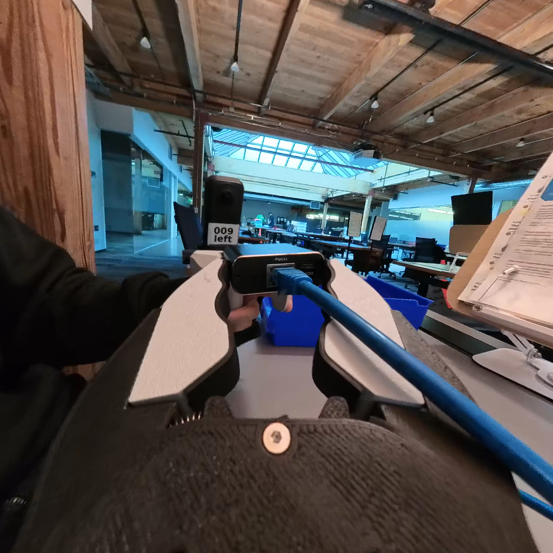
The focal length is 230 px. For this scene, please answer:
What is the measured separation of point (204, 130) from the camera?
4.877 metres

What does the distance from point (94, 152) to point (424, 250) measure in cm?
647.8

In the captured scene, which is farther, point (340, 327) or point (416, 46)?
point (416, 46)

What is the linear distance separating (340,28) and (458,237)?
3.129 metres

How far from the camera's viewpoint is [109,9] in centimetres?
299.9

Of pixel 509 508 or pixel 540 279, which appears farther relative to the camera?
pixel 540 279

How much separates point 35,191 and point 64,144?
153mm

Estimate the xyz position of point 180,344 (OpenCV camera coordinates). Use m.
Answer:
(-0.031, 0.022, 0.076)

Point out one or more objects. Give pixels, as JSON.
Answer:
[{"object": "blue ethernet cord", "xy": [389, 350]}]

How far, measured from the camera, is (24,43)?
21.88 inches

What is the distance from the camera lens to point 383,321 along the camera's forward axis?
8.5cm

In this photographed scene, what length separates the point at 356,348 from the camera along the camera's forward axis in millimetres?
75

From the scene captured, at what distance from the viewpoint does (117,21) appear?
3186 millimetres

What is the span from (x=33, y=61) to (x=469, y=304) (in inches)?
43.72

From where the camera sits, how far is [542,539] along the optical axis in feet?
0.556

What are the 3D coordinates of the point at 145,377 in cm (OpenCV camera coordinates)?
(-3.7, 2.9, 6.6)

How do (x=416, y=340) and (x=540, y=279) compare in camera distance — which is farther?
(x=540, y=279)

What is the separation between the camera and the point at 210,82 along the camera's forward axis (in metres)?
4.399
